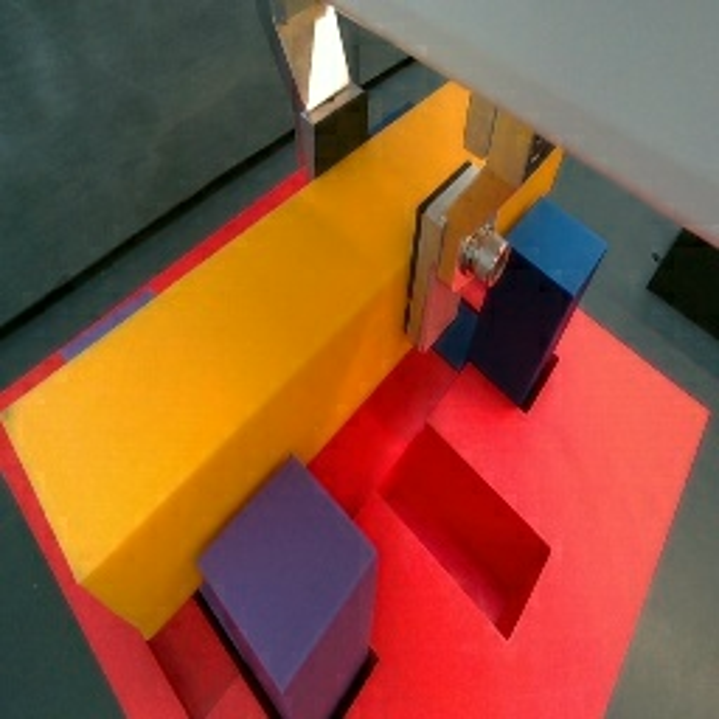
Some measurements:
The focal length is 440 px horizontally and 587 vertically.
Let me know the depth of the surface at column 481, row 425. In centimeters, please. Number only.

19.2

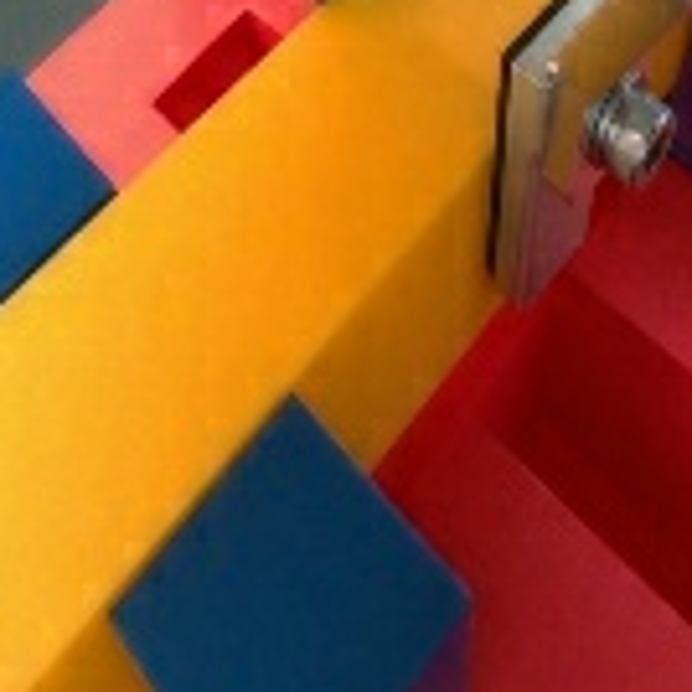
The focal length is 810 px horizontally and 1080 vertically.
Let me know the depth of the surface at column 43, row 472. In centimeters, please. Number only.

10.0

